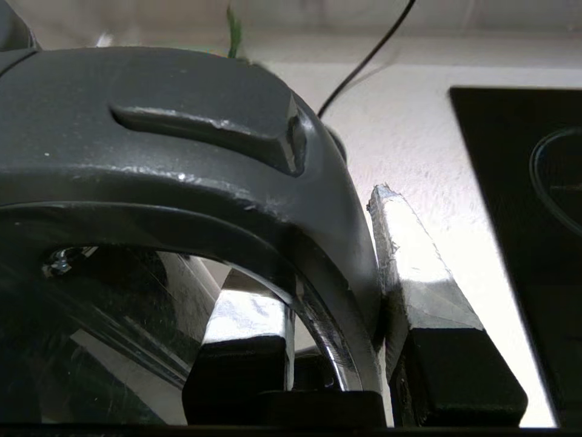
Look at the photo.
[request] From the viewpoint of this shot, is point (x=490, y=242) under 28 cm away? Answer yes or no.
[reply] no
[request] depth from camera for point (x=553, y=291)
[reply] around 37.9 cm
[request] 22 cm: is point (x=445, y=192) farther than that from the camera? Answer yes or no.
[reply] yes
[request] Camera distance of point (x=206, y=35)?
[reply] around 50.4 cm
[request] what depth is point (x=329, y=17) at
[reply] around 49.4 cm
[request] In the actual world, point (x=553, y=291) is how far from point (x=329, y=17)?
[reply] around 40.1 cm
